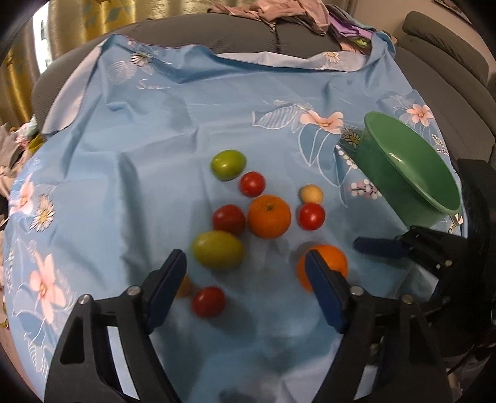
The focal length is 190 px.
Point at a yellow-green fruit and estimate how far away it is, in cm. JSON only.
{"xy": [216, 249], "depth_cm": 14.6}
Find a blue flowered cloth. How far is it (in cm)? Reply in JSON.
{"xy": [154, 123], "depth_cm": 22.5}
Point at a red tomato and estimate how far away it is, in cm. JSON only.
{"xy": [208, 301], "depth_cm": 13.0}
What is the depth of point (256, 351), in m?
0.12
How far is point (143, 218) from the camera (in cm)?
18.0
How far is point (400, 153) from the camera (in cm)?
26.7
